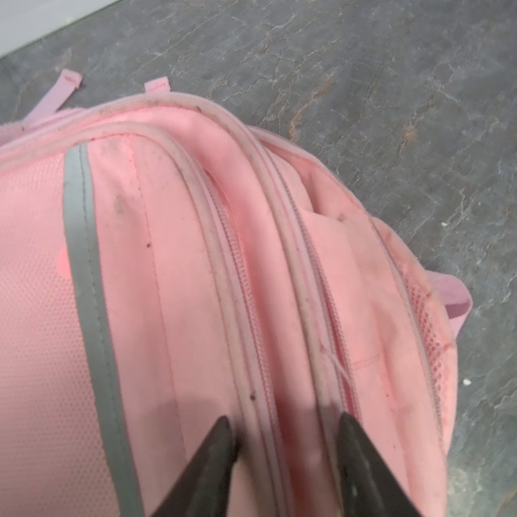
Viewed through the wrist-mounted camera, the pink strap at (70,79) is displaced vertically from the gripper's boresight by 11.5 cm up.
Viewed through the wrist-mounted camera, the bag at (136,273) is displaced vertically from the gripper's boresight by 3.7 cm up.
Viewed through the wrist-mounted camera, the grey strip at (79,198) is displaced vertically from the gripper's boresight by 5.8 cm up.
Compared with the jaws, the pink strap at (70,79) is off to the left.
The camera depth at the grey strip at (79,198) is 11.4 cm.
